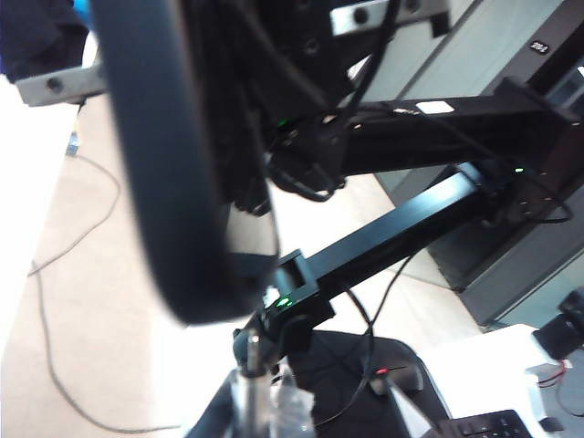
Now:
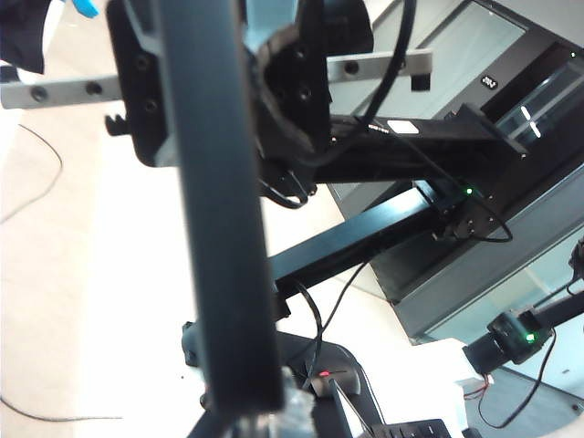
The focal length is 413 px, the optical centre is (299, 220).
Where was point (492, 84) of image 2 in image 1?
[543, 49]
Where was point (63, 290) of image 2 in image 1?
[130, 307]
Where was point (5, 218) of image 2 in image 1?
[73, 245]
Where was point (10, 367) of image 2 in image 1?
[89, 383]
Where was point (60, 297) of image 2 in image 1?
[128, 314]
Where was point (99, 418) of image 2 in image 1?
[174, 426]
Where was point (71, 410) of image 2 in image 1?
[148, 420]
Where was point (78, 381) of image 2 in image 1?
[151, 392]
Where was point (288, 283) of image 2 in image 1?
[331, 283]
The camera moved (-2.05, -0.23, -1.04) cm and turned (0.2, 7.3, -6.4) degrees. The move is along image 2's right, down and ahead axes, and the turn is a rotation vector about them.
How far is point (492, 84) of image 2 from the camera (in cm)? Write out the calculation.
In image 1: (543, 49)
Lens distortion: small
Corrected for the turn = (543, 49) rotated by (-0.2, -7.3, 6.4) degrees = (492, 85)
Shift in y = 85 - 84 = 1 px, too small to triangulate
Depth by eye ~ 324.7 cm
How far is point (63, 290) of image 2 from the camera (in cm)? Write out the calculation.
In image 1: (130, 307)
Lens distortion: small
Corrected for the turn = (130, 307) rotated by (-0.2, -7.3, 6.4) degrees = (55, 291)
Shift in x = 55 - 63 = -8 px, too small to triangulate
Depth by eye ~ 132.9 cm
